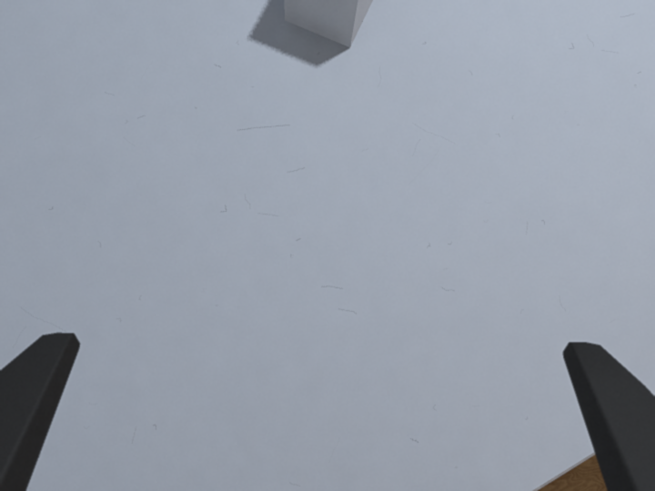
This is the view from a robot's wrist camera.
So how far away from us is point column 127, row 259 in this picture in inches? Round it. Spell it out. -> Eleven inches
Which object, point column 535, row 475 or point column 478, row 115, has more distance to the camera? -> Point column 478, row 115
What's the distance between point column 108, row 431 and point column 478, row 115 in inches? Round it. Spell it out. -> Eleven inches
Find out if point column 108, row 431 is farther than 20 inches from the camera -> No
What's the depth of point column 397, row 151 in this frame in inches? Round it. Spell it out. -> Twelve inches
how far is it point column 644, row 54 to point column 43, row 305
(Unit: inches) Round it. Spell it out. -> Fifteen inches
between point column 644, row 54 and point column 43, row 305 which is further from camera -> Point column 644, row 54
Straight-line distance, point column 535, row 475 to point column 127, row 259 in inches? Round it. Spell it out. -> Ten inches
